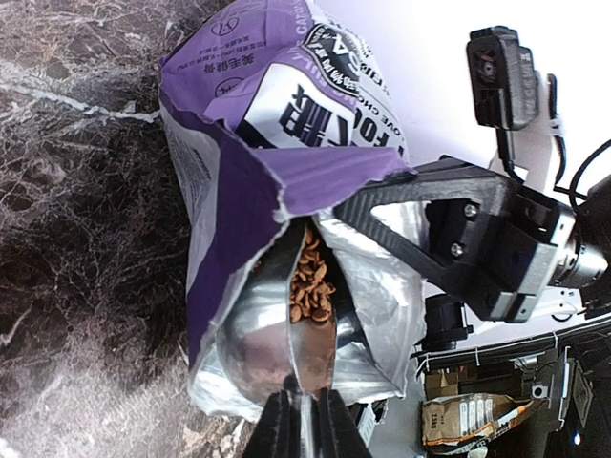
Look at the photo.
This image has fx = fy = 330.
the metal scoop at (258, 334) camera depth: 0.100m
the spot at (367, 326) camera depth: 0.180m
the spot at (359, 17) camera depth: 0.573m
